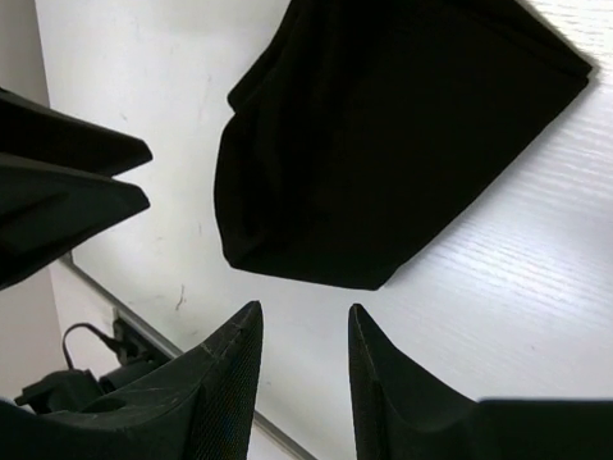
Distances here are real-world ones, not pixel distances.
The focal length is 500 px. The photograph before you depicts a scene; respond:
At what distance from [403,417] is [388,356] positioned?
0.110 ft

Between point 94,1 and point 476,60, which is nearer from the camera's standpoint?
point 476,60

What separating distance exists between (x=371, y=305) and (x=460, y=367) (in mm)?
72

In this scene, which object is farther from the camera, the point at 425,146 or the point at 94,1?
the point at 94,1

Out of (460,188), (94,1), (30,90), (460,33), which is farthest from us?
(30,90)

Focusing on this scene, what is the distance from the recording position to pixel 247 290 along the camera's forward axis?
0.447m

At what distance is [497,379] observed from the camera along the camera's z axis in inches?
11.60

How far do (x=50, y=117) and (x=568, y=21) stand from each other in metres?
0.256

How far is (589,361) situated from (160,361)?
1.554 feet

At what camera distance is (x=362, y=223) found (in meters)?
0.315

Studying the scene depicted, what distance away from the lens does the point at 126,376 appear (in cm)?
56.9

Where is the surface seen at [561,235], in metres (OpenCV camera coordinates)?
(0.128, 0.003, 0.247)

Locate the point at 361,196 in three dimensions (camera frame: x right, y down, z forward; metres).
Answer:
(0.034, -0.020, 0.313)

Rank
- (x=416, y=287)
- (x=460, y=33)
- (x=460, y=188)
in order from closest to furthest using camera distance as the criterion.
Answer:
(x=460, y=33) → (x=460, y=188) → (x=416, y=287)

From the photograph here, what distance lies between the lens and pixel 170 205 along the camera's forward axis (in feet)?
1.636

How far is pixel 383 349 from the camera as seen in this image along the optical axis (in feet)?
0.348

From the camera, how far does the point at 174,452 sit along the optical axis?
71 mm

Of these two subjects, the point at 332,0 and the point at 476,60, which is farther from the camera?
the point at 332,0

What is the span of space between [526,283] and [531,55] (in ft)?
0.383

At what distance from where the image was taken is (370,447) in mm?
95

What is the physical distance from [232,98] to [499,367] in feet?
0.833

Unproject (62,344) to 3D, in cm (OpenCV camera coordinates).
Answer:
(-40.6, 19.0, 83.7)

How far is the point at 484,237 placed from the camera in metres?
0.277
